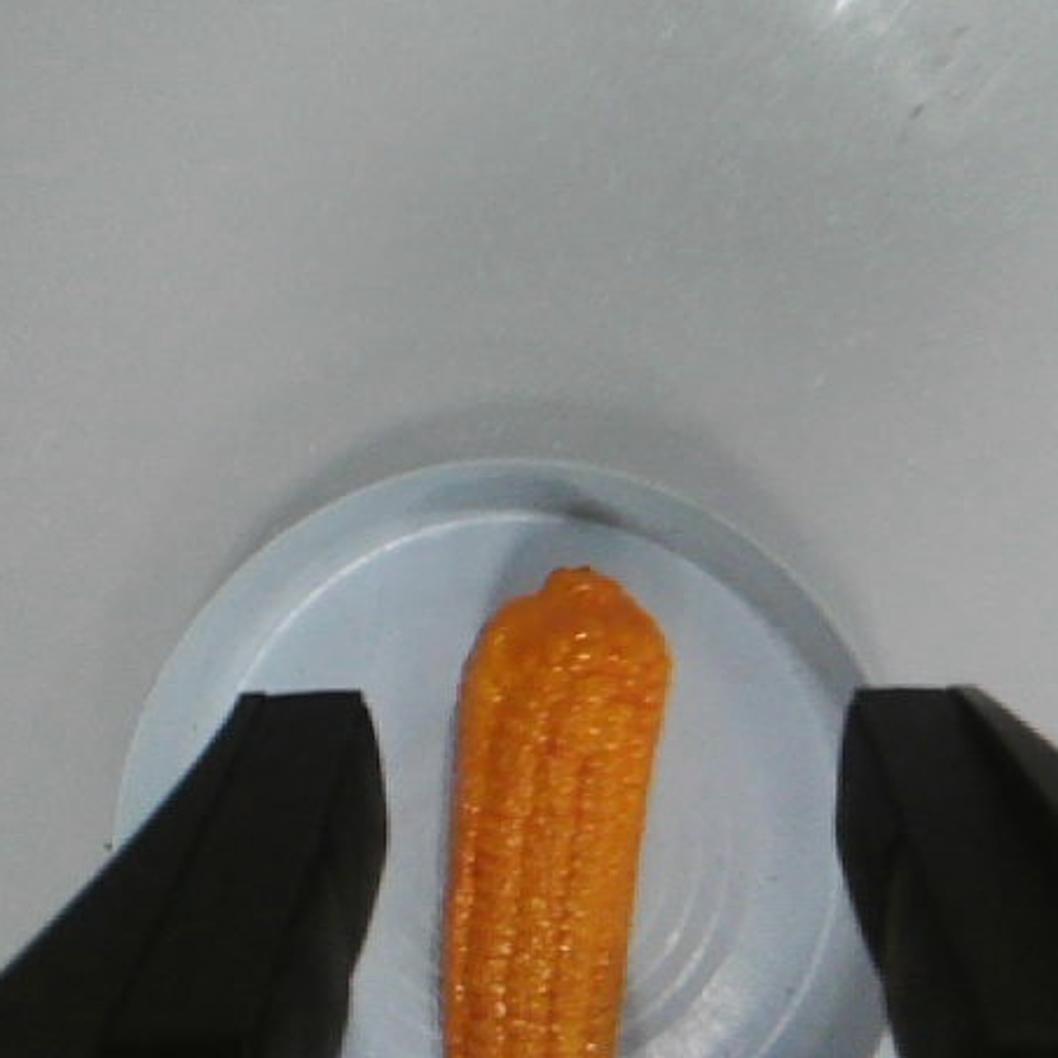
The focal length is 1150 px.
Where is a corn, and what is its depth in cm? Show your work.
Pixel: (567, 672)
Endpoints: (454, 803), (639, 831)
Apparent size = √((639 - 454)² + (831 - 803)²) = 187 px
Real size ≈ 3.9 cm
Distance = focal length × real size / apparent size = 1150 × 3.9 / 187 = 24.0 cm
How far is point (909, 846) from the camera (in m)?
0.090
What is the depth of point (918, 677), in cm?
27.5
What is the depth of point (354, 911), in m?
0.100
